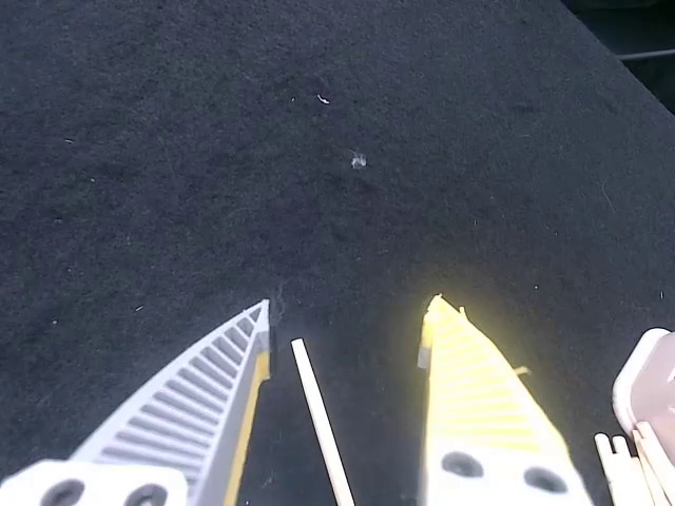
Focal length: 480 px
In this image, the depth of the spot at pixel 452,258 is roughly 233 millimetres.
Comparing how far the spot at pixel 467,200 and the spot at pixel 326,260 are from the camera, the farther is the spot at pixel 467,200.
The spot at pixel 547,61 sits 316 millimetres from the camera.
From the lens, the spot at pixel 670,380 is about 218 millimetres away.
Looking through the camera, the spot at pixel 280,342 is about 189 millimetres away.
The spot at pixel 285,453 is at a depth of 175 millimetres.
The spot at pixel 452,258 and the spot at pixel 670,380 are 111 millimetres apart.
